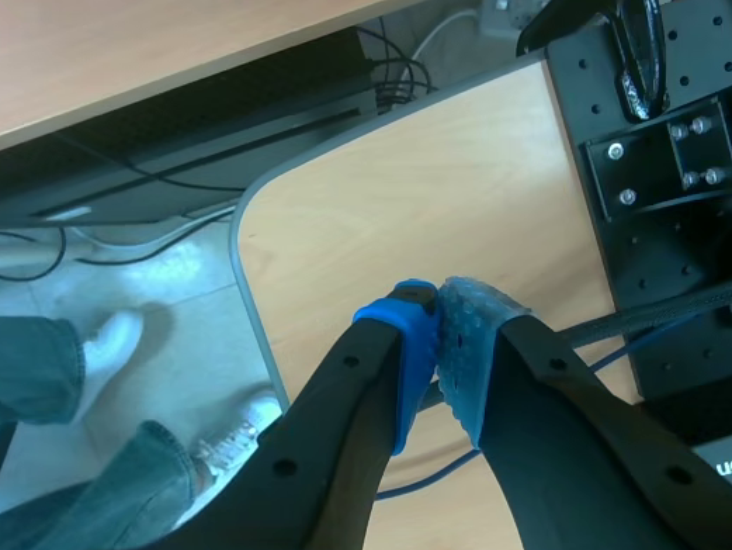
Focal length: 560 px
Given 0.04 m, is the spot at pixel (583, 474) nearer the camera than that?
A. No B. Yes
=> A
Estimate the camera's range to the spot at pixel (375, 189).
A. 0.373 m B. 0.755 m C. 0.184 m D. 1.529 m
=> A
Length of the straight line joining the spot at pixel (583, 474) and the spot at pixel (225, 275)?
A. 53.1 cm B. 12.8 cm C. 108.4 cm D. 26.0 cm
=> C
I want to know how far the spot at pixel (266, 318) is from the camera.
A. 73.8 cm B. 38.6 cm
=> B
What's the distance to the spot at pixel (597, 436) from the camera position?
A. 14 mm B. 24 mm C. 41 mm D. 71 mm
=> D
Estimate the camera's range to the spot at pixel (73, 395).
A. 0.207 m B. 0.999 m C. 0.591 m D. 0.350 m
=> B
